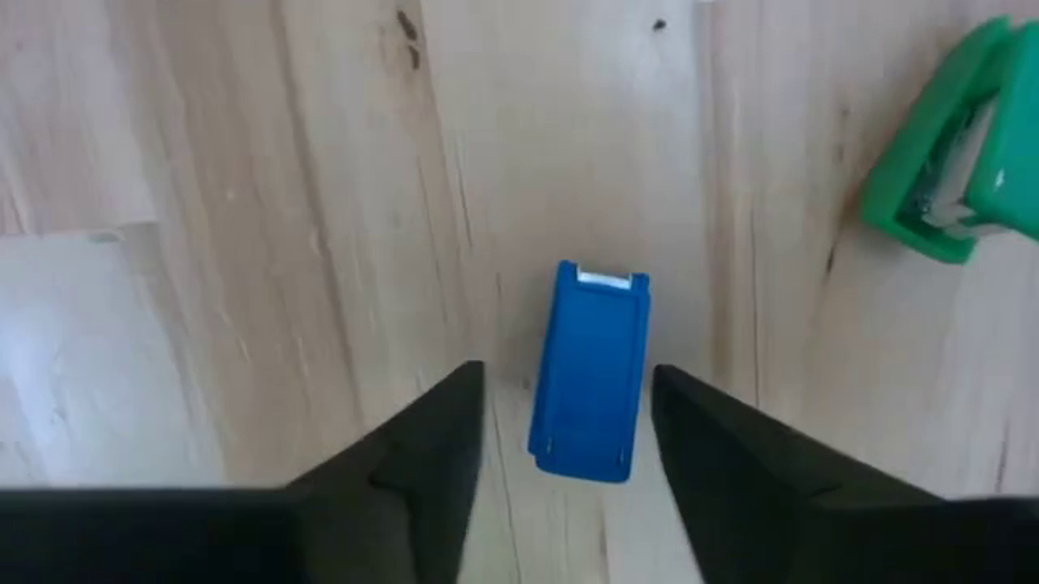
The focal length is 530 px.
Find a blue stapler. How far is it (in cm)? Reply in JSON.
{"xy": [591, 373], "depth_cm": 9.6}
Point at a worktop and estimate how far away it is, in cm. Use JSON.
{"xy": [244, 193], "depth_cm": 10.5}
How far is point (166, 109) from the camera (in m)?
0.102
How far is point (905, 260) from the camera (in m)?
0.100
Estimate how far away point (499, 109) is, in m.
0.099
